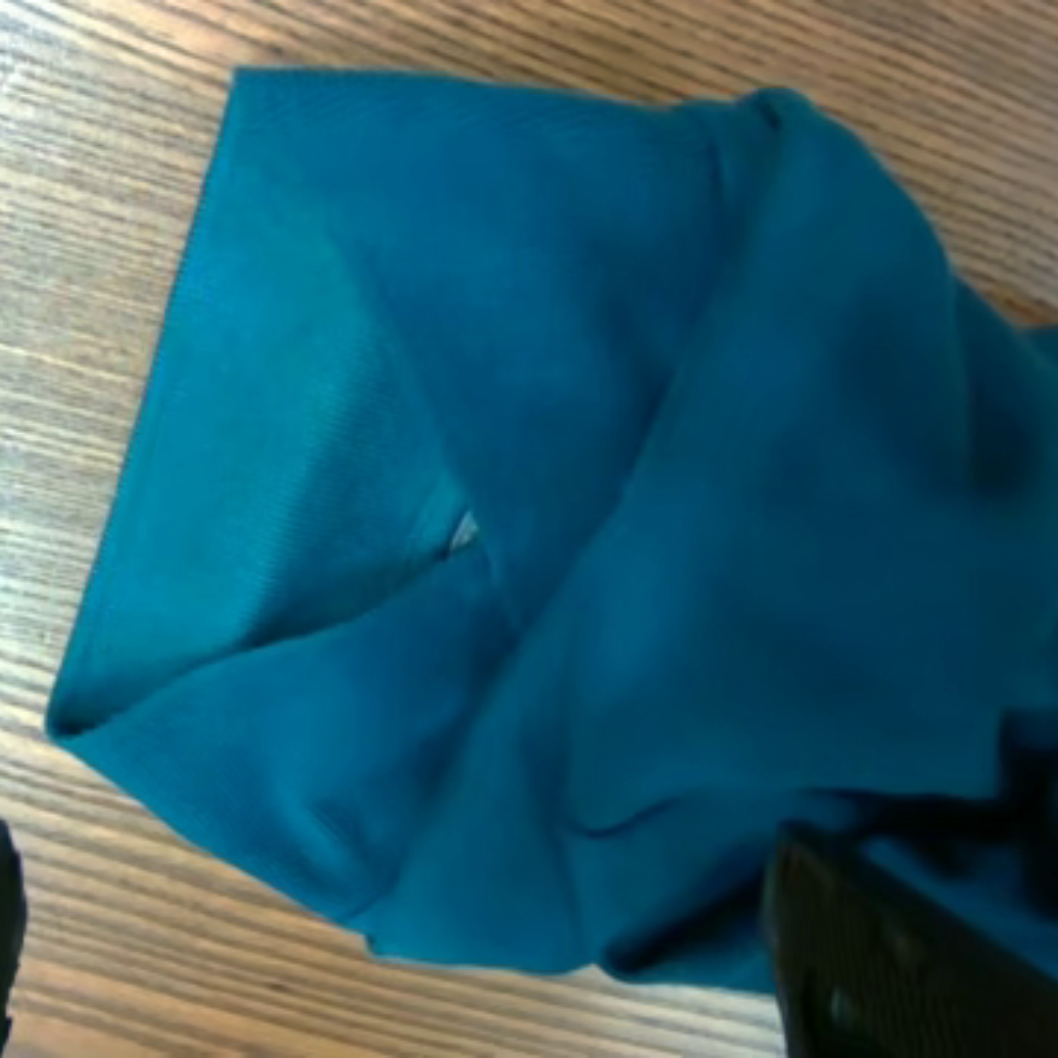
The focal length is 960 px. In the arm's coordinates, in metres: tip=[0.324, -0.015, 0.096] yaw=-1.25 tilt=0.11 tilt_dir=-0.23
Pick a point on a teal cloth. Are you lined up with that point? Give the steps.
Teal cloth: at (645, 548)
Going straight down, the gripper lands at: (367, 510)
Gap right in the picture ~ 0.056 m
Gap up in the picture ~ -0.006 m
Picture right, in the arm's axes = (cos(yaw), sin(yaw)) = (cos(-1.25), sin(-1.25)) = (0.315, -0.949)
Picture up, in the arm's axes = (-sin(yaw), cos(yaw)) = (0.949, 0.315)
Move = gap right * picture right + gap up * picture up = 0.056 * (0.315, -0.949) + (-0.006) * (0.949, 0.315) = (0.012, -0.055) m
Target = tip + move = (0.324, -0.015) + (0.012, -0.055) = (0.336, -0.070) m
Length of the move = sqrt(0.012**2 + (-0.055)**2) = 0.056 m
Lined up (within 0.02 m)? 0.056 >= 0.02, so no
